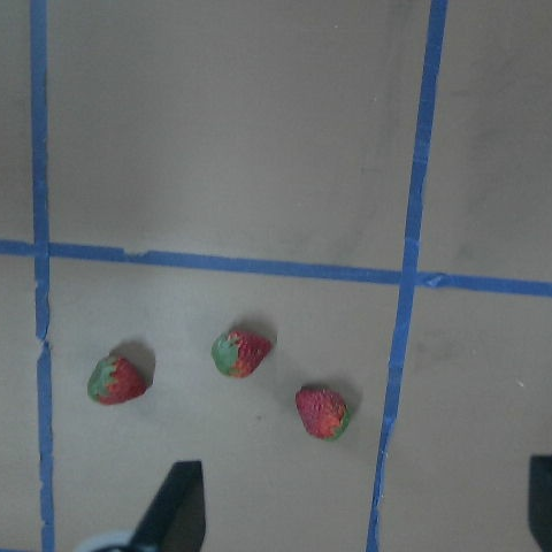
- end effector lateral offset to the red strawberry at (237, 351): left by 68 mm
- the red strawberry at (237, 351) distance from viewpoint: 337 mm
